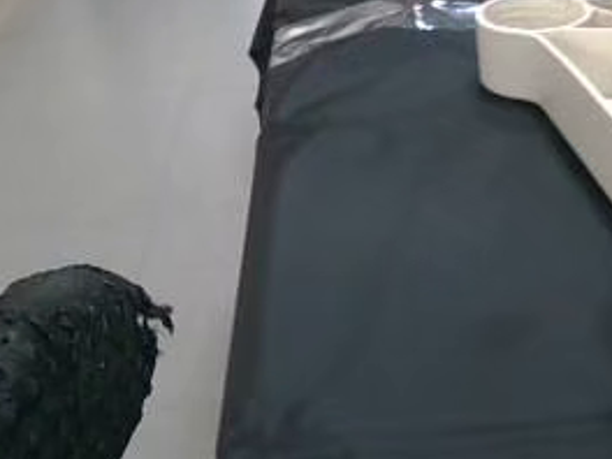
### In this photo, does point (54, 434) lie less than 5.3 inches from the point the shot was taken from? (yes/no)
yes

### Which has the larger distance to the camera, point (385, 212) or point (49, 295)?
point (385, 212)

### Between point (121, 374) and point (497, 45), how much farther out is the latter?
approximately 13.4 inches

